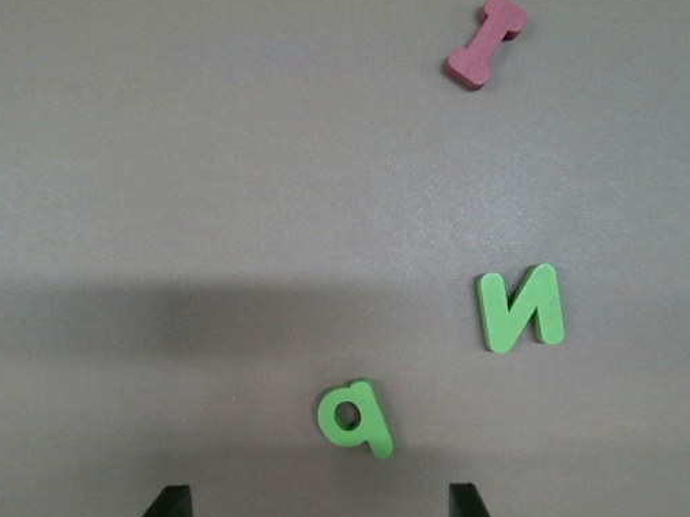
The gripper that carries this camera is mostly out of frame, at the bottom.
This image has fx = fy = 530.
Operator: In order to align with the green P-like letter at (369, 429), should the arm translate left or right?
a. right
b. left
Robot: a. right
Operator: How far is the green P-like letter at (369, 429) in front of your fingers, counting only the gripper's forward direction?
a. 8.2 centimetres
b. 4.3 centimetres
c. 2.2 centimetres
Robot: b. 4.3 centimetres
